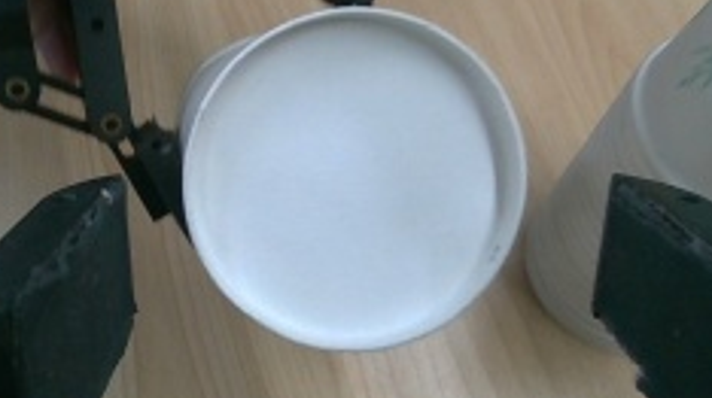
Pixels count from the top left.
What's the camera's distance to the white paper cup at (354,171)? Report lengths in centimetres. about 15.1 cm
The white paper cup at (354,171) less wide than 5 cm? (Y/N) N
